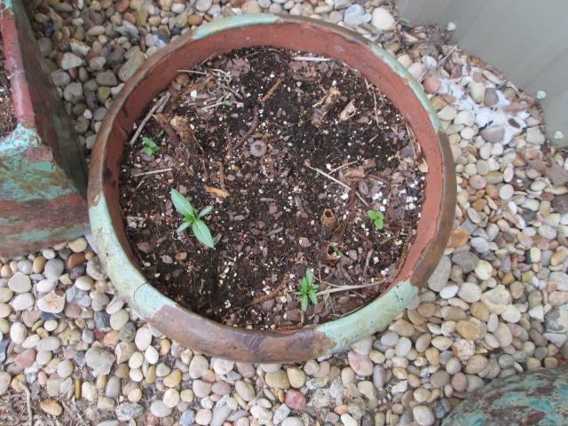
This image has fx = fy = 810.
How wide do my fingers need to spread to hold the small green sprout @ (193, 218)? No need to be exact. 2 inches
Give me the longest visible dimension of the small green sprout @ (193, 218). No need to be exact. 3 inches
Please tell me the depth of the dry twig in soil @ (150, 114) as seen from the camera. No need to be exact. 38 inches
